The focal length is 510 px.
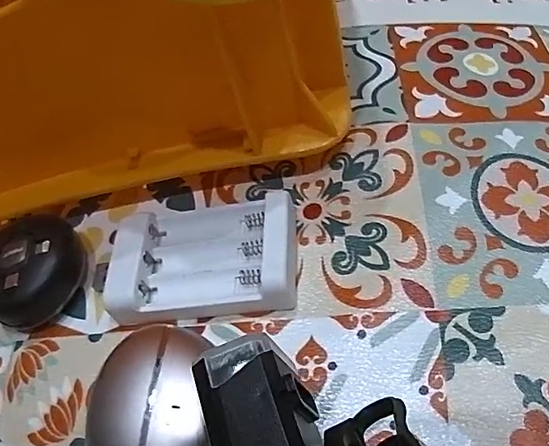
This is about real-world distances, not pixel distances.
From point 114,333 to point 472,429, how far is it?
0.143 meters

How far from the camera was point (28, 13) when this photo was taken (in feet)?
0.522

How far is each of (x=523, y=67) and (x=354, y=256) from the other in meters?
0.160

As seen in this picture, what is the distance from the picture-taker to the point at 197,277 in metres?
0.197

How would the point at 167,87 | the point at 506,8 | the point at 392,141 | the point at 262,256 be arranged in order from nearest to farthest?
the point at 262,256
the point at 167,87
the point at 392,141
the point at 506,8

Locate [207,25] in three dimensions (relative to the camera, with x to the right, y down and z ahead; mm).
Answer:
(-25, -74, 177)

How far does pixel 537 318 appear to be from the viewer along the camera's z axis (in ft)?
0.538

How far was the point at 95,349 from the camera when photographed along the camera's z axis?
197mm

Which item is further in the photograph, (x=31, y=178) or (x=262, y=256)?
(x=31, y=178)

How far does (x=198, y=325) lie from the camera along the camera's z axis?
0.192m

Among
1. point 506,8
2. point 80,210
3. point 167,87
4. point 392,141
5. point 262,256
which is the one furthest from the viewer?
point 506,8

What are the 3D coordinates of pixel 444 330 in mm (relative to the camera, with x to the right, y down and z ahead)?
(60, 36, 169)

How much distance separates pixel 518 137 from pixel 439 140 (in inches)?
1.51

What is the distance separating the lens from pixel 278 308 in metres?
0.185

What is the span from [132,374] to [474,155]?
0.168 m

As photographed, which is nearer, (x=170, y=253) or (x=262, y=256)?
(x=262, y=256)

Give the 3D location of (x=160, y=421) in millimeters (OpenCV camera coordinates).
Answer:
(-35, 58, 141)

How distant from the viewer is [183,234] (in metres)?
0.212

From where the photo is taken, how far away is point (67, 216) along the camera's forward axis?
0.823 ft

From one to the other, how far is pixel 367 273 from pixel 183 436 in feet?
0.299

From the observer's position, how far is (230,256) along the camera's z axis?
0.660ft

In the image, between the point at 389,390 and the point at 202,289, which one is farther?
the point at 202,289

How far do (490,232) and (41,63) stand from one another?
0.192m
